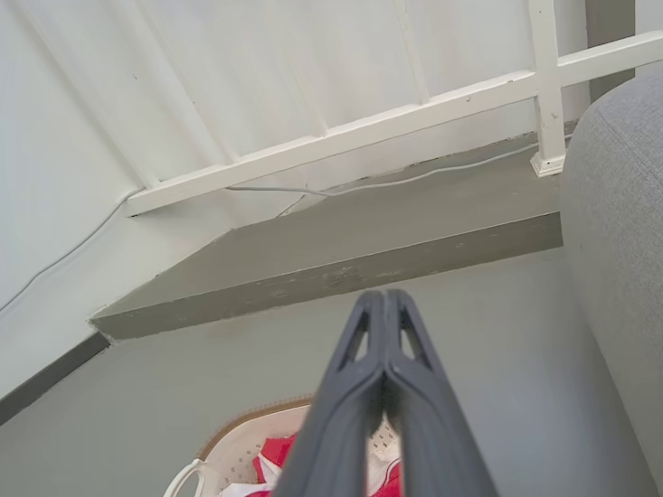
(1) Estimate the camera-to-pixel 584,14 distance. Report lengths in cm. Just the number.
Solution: 84.1
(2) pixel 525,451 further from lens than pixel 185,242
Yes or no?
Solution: No.
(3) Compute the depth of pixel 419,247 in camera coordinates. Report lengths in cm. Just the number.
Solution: 77.5
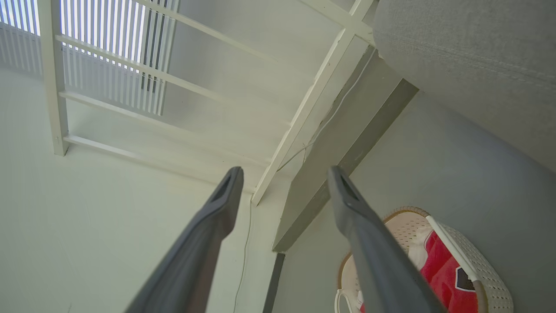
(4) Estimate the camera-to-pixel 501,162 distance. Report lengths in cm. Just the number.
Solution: 38.4
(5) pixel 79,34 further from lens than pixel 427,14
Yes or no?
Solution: Yes.
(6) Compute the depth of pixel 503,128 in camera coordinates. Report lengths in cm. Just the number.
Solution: 22.0
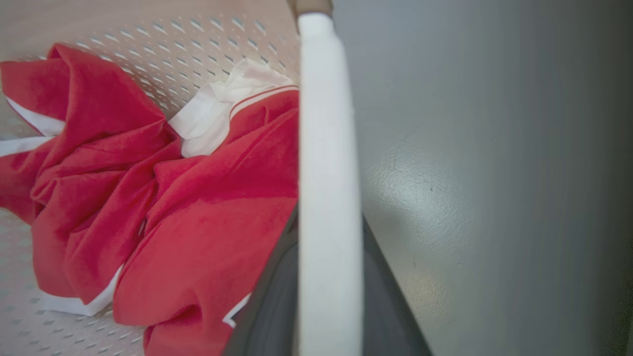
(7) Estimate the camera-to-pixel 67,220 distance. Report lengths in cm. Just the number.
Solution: 14.7
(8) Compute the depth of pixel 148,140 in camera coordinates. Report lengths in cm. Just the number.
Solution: 16.9
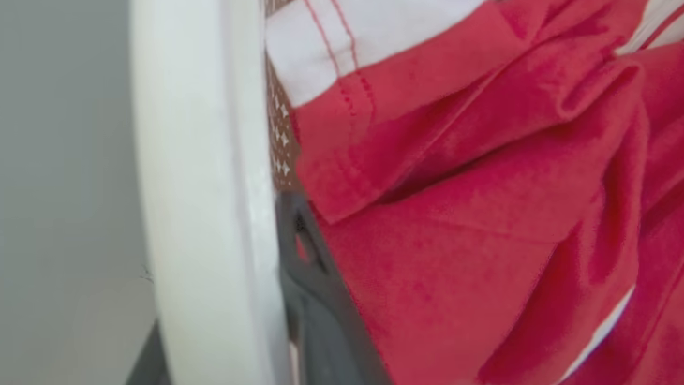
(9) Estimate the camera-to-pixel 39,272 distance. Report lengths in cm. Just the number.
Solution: 16.9
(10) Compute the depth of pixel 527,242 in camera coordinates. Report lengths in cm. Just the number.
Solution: 11.9
